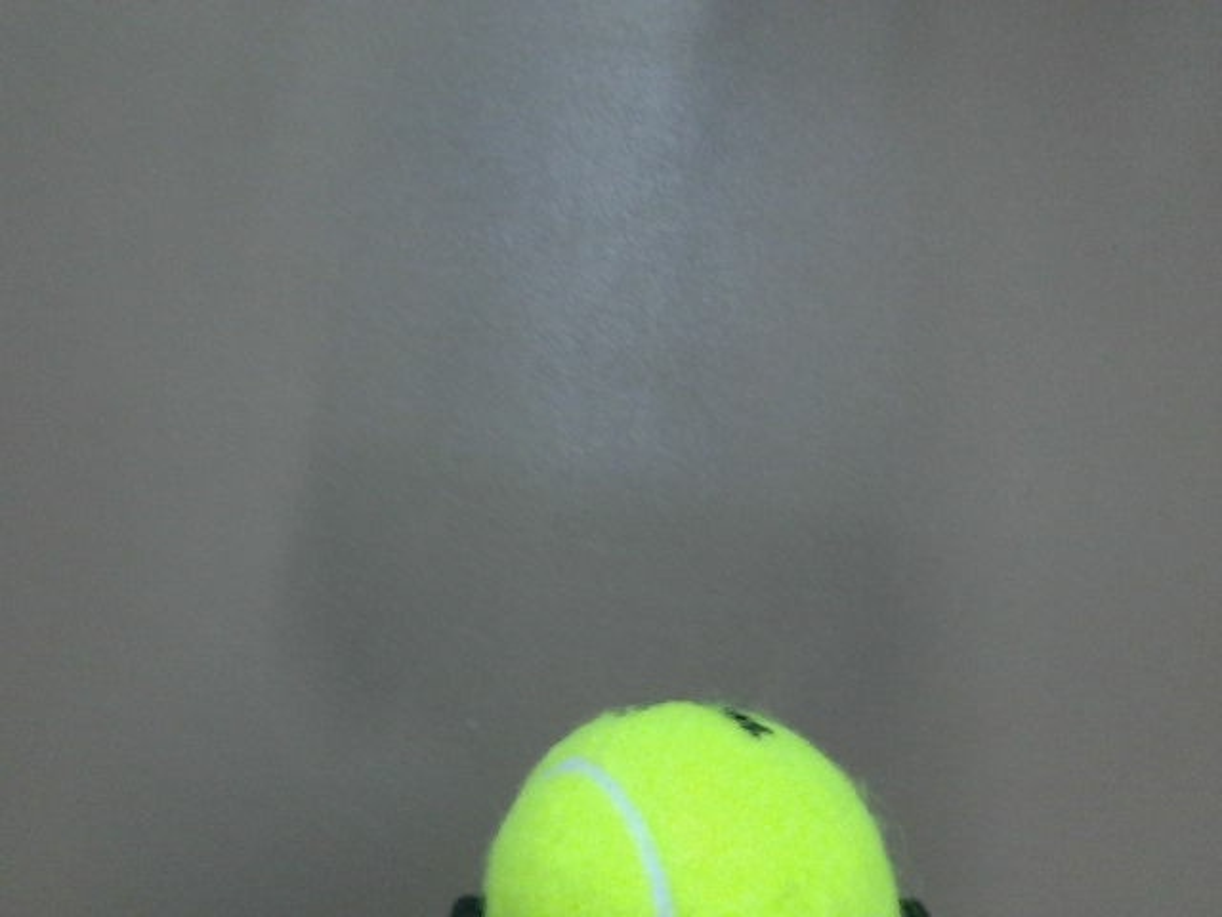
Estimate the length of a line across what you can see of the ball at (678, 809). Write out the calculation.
Actual span: about 5.9 cm
Opposite edges: (510, 809), (867, 809)
Span in the image = 867 - 510 = 357 px
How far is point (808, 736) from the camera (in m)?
0.24
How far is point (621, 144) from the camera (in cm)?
27.5
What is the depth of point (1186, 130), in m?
0.29
